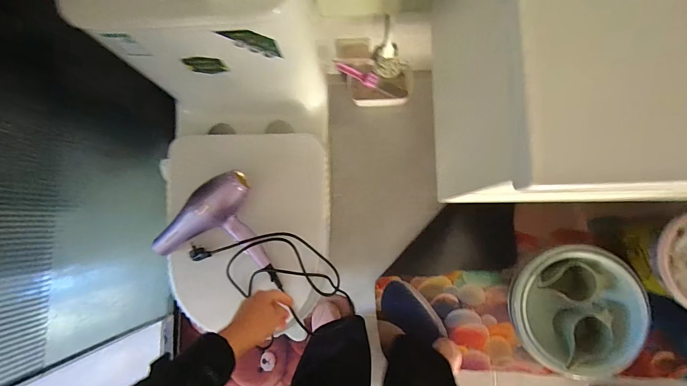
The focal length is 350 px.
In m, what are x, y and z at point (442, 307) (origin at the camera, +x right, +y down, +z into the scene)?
(0.321, 0.374, 1.138)

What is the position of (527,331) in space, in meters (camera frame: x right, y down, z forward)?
(0.505, 0.382, 0.965)

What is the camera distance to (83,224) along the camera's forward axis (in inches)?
31.82

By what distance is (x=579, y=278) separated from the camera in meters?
1.016

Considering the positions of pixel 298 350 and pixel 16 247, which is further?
pixel 298 350

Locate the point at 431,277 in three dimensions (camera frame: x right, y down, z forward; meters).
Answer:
(0.290, 0.279, 1.153)

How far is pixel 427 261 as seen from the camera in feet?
3.791

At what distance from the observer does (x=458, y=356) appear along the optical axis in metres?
1.084

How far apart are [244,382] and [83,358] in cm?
48.9

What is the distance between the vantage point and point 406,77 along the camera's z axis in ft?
3.851

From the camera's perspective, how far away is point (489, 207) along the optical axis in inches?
44.22

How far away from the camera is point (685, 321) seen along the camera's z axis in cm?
112.4

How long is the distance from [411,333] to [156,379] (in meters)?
0.907

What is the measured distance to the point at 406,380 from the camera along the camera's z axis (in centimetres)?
107.8

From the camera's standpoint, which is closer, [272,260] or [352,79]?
[272,260]

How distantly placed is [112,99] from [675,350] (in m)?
1.884

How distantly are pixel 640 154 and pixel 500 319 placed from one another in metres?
0.620

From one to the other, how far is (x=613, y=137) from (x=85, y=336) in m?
1.488

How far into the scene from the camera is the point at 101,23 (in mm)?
554

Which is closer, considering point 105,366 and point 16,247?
point 16,247

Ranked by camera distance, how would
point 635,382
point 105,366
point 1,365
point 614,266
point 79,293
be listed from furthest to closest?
point 635,382 → point 614,266 → point 105,366 → point 79,293 → point 1,365

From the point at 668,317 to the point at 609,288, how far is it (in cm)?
37.2

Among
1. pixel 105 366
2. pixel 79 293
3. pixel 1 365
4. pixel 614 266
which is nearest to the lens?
pixel 1 365
